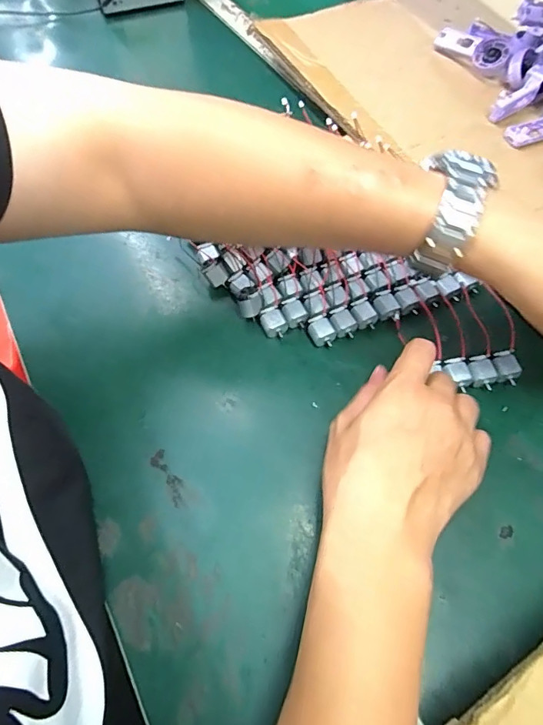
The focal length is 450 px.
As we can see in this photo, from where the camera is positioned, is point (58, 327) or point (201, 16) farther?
point (201, 16)

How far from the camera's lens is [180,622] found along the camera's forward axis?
0.902 feet

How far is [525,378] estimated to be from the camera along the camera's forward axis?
358 millimetres

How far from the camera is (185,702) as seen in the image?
0.835 ft

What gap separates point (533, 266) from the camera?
0.239 metres

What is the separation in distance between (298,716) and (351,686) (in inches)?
1.12

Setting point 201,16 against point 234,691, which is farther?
point 201,16

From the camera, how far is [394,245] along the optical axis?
262 millimetres

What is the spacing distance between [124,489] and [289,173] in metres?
0.235

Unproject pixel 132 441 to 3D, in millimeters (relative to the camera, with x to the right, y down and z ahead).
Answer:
(-103, 58, 332)

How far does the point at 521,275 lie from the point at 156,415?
0.263 m

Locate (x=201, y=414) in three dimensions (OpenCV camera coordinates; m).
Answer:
(-0.055, 0.040, 0.347)

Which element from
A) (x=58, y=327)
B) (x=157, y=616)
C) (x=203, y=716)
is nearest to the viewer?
(x=203, y=716)

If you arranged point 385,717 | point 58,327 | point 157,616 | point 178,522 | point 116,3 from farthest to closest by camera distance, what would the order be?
point 116,3 → point 58,327 → point 178,522 → point 157,616 → point 385,717

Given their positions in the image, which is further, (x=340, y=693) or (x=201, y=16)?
(x=201, y=16)

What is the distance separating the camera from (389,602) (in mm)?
216

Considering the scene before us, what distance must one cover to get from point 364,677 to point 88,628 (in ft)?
0.540

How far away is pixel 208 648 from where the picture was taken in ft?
0.879

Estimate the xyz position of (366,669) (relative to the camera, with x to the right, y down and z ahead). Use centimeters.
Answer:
(4.3, 13.8, 20.2)

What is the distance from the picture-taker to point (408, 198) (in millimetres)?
245

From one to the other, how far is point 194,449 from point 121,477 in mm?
55

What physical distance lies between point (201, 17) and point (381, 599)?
79.6cm

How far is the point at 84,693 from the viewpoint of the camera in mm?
238
